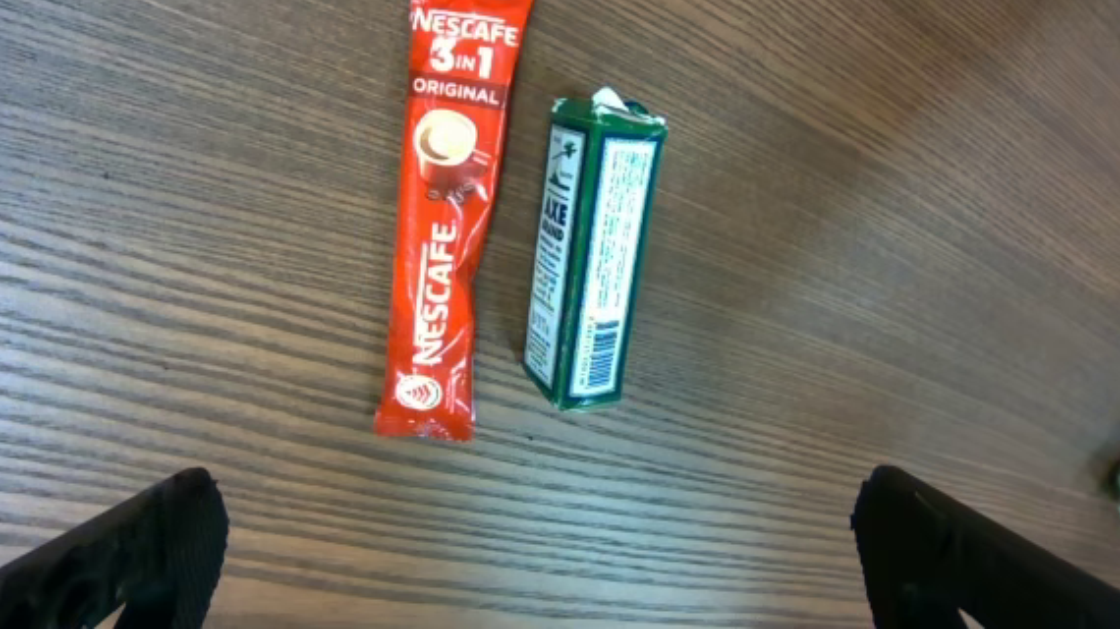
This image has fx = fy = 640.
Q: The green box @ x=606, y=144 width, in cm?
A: 3.5 cm
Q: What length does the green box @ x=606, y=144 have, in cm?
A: 10.0 cm
